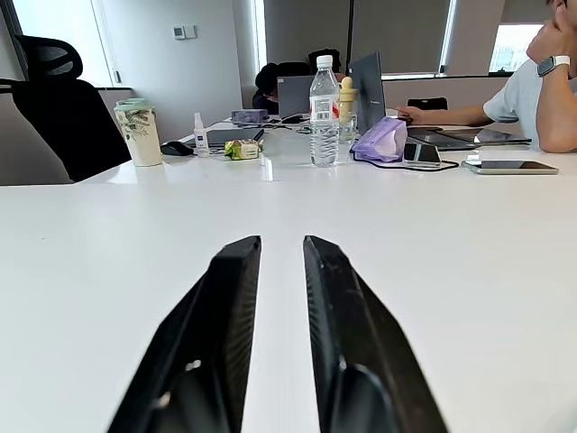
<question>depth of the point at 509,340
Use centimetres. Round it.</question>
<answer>Roughly 19 centimetres.</answer>
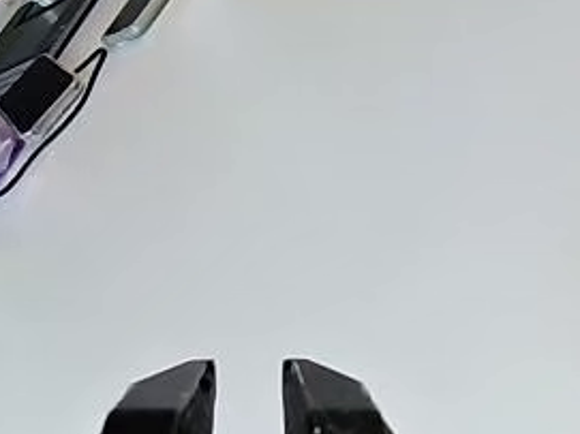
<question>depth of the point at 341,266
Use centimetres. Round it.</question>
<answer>Roughly 24 centimetres.</answer>
